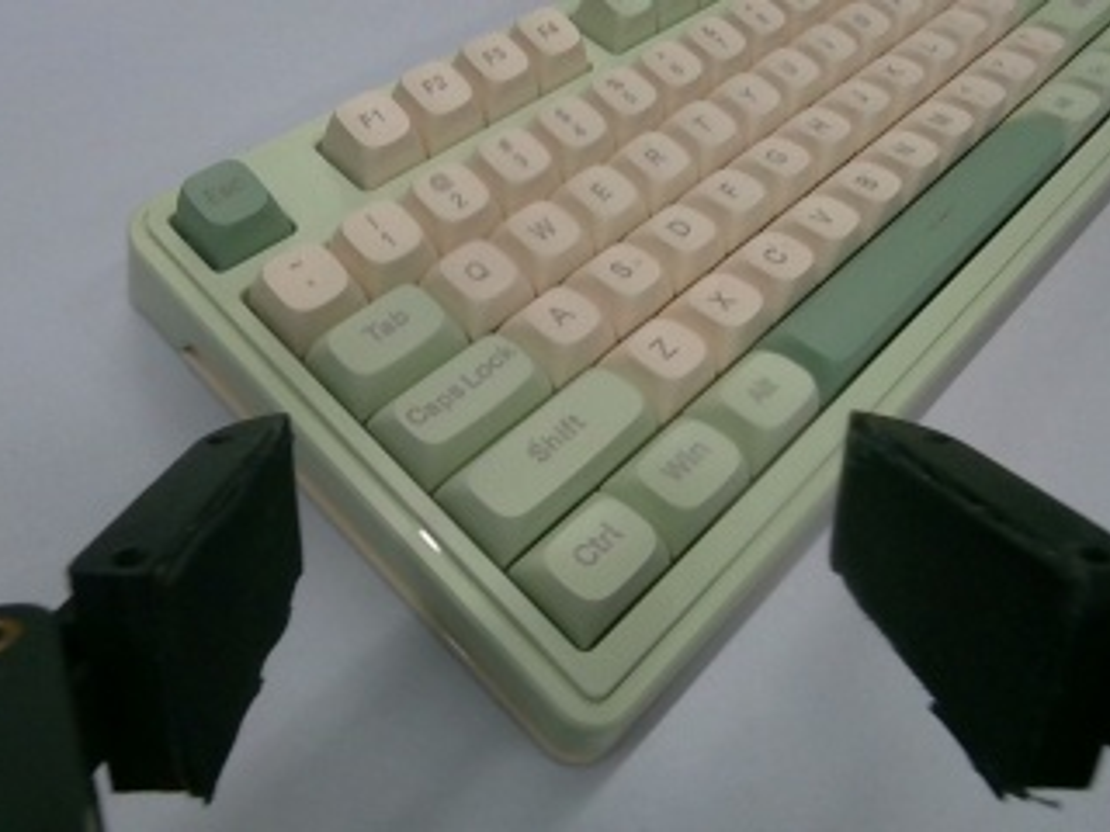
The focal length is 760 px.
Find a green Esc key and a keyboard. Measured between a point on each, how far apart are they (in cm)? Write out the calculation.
Green Esc key: at (230, 220), depth ~ 15.0 cm
Keyboard: at (653, 237), depth ~ 16.3 cm
Offset in the image plane ~ 8.7 cm
Depth offset = 16.3 - 15.0 = 1.3 cm
Straight-line distance = sqrt(offset in the image plane**2 + depth offset**2) = sqrt(8.7**2 + 1.3**2) = 8.8 cm
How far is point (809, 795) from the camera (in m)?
0.129
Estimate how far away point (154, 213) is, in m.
0.159
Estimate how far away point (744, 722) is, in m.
0.135
